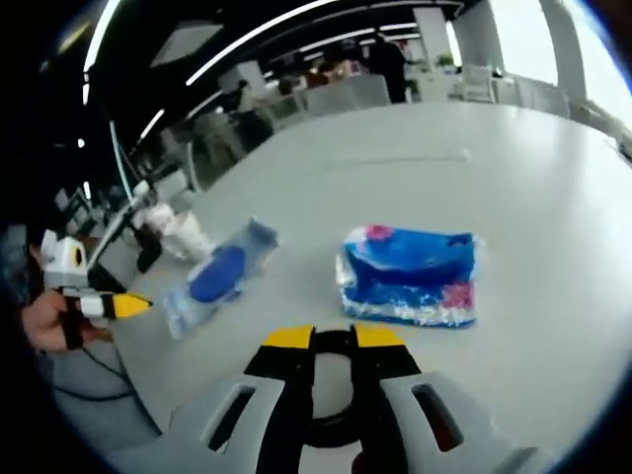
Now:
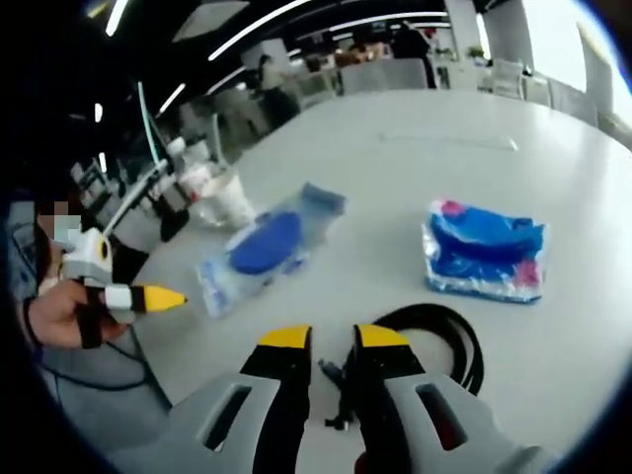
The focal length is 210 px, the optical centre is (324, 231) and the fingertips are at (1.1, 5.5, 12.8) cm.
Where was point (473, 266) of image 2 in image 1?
[394, 292]
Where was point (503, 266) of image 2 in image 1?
[429, 289]
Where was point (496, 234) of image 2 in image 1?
[420, 257]
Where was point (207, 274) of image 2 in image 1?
[171, 302]
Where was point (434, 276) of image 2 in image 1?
[351, 303]
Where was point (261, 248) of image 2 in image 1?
[213, 279]
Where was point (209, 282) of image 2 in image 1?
[172, 310]
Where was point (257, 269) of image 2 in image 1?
[208, 297]
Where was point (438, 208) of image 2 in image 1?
[361, 235]
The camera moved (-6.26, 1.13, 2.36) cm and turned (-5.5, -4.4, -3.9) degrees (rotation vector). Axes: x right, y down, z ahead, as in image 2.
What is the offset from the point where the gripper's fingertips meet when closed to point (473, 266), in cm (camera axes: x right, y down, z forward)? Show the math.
In image 1: (394, 292)
Lens distortion: too large to triangulate
Depth by eye ≈ 15.6 cm
Right of the camera ≈ 13.7 cm
Down from the camera ≈ 3.2 cm
Offset = (right, down, depth) - fingertips = (13.7, 3.2, 15.6) - (1.1, 5.5, 12.8) = (12.6, -2.3, 2.8) cm
Between the fingers? no
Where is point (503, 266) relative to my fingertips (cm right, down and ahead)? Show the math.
In image 1: (429, 289)
Lens distortion: too large to triangulate
Depth by eye ≈ 14.1 cm
Right of the camera ≈ 16.6 cm
Down from the camera ≈ 3.2 cm
Offset = (right, down, depth) - fingertips = (16.6, 3.2, 14.1) - (1.1, 5.5, 12.8) = (15.5, -2.3, 1.3) cm
Between the fingers? no
